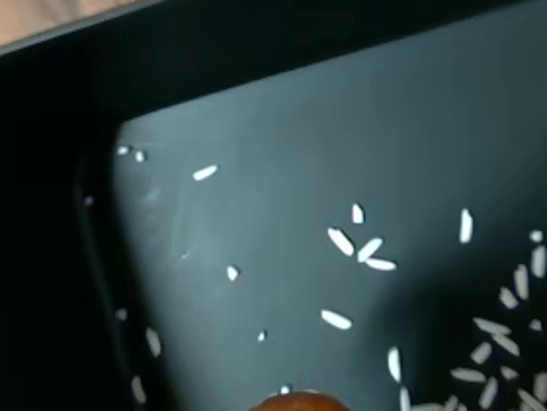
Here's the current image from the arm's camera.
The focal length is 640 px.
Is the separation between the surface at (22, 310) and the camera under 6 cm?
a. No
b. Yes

a.

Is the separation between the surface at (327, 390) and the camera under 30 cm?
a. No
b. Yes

b.

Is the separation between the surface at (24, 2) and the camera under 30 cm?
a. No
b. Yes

b.

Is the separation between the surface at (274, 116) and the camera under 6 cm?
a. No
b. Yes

a.

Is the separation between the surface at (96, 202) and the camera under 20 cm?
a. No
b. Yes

b.

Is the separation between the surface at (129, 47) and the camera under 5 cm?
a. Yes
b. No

b.

